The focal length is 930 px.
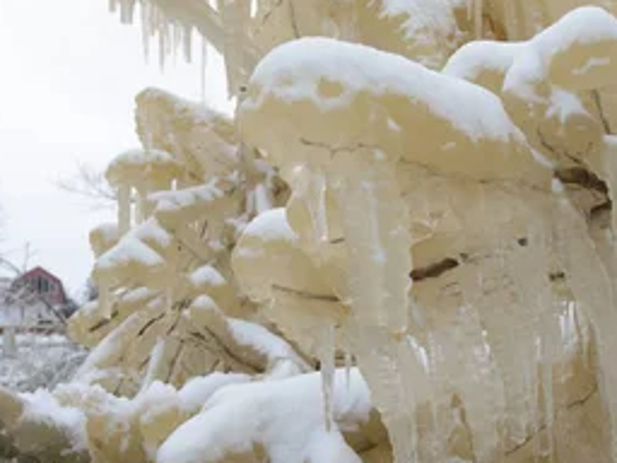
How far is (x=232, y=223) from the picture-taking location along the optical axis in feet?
22.7

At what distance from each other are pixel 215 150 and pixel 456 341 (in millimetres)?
4551

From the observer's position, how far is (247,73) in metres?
4.68

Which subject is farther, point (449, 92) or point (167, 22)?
point (167, 22)

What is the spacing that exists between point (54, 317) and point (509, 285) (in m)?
24.3

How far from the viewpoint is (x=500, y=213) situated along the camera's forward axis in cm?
233

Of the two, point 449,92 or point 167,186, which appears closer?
point 449,92

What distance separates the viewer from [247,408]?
11.1ft

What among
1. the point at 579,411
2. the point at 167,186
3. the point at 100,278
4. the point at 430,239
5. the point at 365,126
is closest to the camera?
the point at 365,126

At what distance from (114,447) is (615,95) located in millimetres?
2456

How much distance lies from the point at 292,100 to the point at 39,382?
17.1 metres

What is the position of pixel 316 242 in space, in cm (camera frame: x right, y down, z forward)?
(2, 3, 232)

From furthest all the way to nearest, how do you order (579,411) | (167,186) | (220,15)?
(167,186)
(220,15)
(579,411)

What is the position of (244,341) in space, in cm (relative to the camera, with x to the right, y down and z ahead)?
(-43, 74, 627)

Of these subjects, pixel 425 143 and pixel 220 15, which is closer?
pixel 425 143

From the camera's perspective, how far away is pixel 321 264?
2.51m

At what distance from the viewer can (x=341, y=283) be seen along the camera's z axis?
8.32 ft

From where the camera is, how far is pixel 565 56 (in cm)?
210

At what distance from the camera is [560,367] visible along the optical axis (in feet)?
10.1

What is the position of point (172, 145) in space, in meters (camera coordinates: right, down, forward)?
(-1.10, -0.69, 7.63)

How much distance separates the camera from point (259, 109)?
1.99 m

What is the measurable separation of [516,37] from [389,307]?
205cm

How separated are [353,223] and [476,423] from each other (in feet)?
3.16
